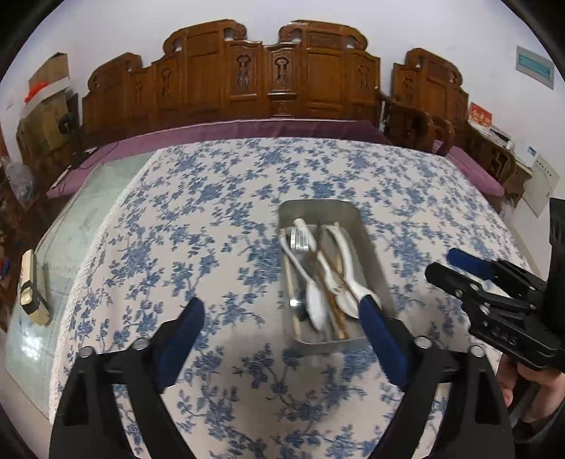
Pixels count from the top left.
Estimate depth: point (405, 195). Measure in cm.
43.7 cm.
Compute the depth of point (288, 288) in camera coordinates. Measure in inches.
11.1 in.
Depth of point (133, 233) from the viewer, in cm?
34.4 cm.
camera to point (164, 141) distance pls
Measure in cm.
93.1 cm.
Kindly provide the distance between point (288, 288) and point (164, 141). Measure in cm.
107.2 cm.
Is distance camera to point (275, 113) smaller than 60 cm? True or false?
False.
